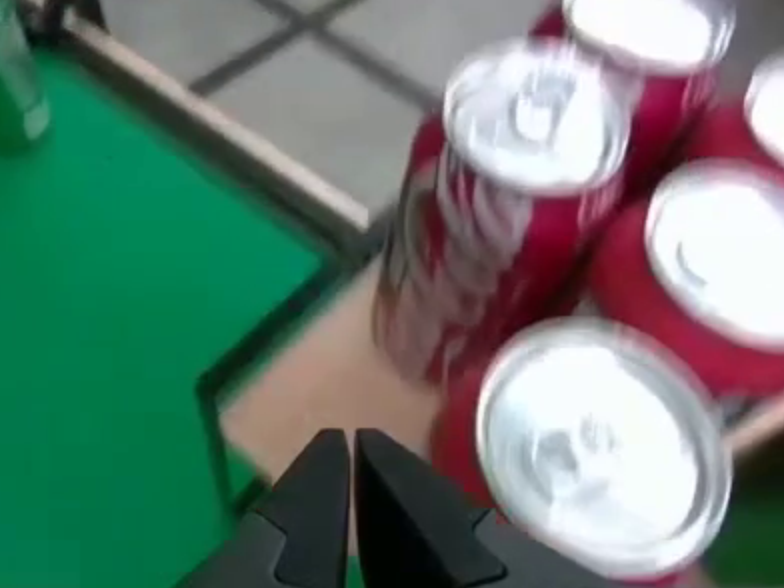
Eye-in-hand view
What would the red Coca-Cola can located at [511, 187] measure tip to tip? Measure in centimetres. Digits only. 12.5
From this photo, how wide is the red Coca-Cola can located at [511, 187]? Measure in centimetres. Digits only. 5.7
